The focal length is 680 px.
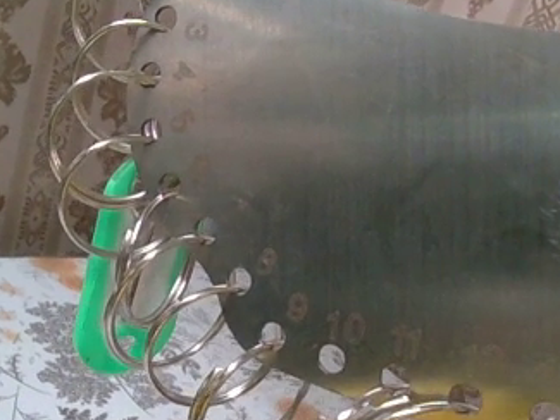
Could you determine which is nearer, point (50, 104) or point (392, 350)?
point (392, 350)

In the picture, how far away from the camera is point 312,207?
96 millimetres

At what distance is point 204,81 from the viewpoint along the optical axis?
104mm

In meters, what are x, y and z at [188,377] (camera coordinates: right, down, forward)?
(-0.073, 0.134, 0.527)

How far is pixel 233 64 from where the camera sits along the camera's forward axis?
0.332ft

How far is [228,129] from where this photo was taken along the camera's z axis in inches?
4.00

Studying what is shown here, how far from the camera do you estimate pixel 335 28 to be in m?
0.09

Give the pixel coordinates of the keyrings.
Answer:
(245, 401)

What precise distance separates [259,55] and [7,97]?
617mm

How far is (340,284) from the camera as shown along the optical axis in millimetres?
94

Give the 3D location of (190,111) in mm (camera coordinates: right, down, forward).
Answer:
(-14, -15, 105)

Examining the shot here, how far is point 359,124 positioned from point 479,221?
2.1cm

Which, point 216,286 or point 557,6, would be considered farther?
point 557,6

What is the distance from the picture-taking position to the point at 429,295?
8.9cm

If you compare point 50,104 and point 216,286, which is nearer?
point 216,286

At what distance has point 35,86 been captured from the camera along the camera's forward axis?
66.6 centimetres
